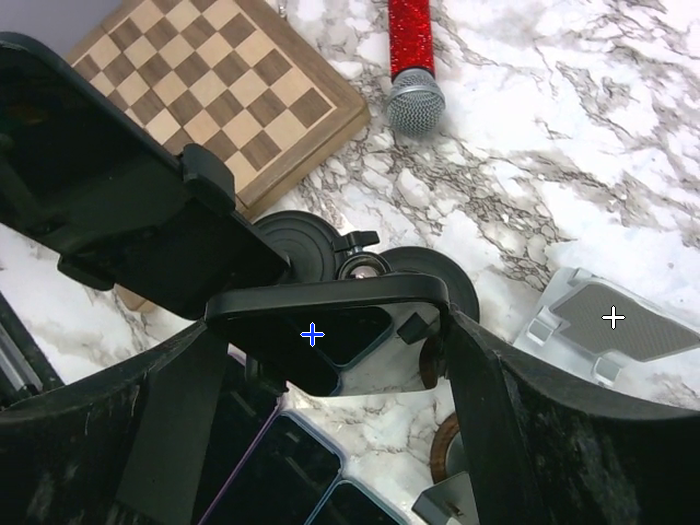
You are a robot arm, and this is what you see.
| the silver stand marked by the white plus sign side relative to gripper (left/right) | Right. |
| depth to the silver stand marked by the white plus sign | 9.7 inches. |
